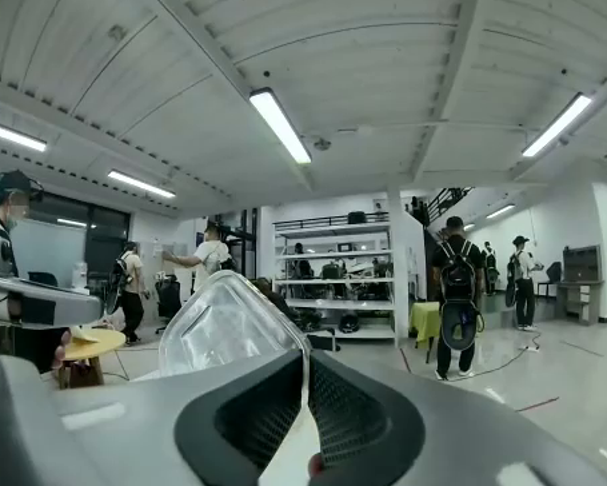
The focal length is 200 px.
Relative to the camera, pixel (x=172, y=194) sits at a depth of 128.5 in.
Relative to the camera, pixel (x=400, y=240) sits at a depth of 126.1 in.
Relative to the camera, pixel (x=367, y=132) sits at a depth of 80.4 in.
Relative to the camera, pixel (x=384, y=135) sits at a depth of 97.2 in.
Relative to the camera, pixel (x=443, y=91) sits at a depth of 59.9 in.
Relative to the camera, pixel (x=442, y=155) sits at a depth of 108.0 in.
